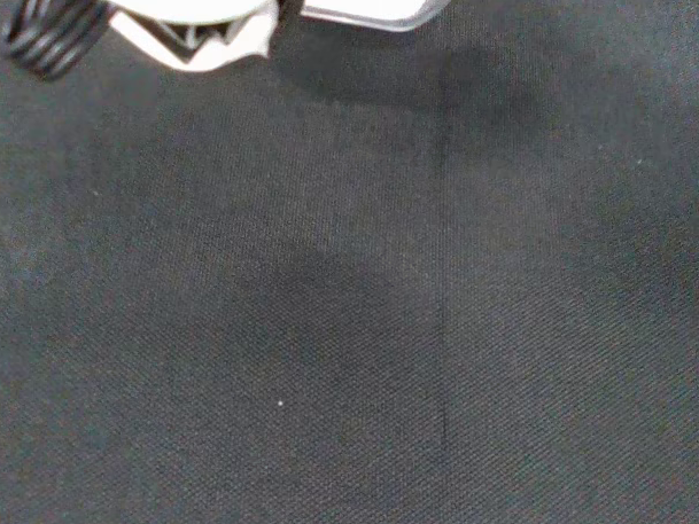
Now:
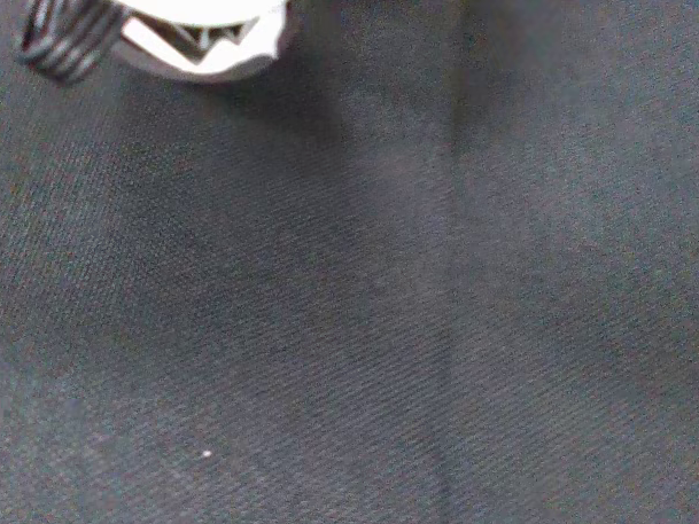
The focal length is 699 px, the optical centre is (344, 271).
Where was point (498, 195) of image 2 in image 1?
[477, 203]
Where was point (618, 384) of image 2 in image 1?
[568, 342]
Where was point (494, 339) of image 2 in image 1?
[475, 314]
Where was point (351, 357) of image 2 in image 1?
[371, 332]
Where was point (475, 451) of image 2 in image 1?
[463, 394]
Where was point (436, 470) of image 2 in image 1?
[435, 409]
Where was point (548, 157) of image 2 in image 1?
[515, 169]
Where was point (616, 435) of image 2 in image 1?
[566, 378]
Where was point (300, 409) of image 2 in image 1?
[336, 371]
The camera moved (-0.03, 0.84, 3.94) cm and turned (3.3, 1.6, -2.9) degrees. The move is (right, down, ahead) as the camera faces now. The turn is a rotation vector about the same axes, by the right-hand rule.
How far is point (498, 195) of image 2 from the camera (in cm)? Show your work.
Match in image 1: (477, 203)
Lens distortion: small
Corrected for the turn = (477, 203) rotated by (-3.3, -1.6, 2.9) degrees = (459, 250)
Shift in y = 250 − 195 = 55 px
Pixels from centre = 250 − 271 = -21 px
Depth = (focal length × move down − pixels from centre × move ahead) ÷ shift = (699 × 0.84 − (-21) × 3.94) ÷ 55 = (587.16 − (-82.74)) ÷ 55 = 669.9 ÷ 55 = 12.2 cm
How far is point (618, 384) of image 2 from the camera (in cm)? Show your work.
Match in image 1: (568, 342)
Lens distortion: small
Corrected for the turn = (568, 342) rotated by (-3.3, -1.6, 2.9) degrees = (543, 393)
Shift in x = 543 − 618 = -75 px
Pixels from centre = 543 − 344 = 199 px
Depth = (focal length × move right − pixels from centre × move ahead) ÷ shift = (699 × (-0.03) − 199 × 3.94) ÷ (-75) = (-20.97 − 784.06) ÷ (-75) = -805.03 ÷ (-75) = 10.7 cm
